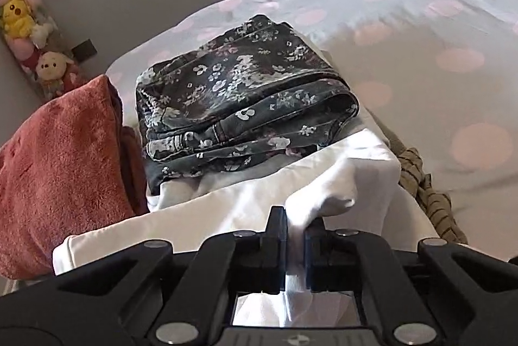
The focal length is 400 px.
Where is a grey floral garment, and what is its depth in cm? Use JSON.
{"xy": [251, 97], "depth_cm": 40.2}
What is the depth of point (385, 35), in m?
0.677
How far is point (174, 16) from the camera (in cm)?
190.6
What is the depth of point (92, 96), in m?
0.454
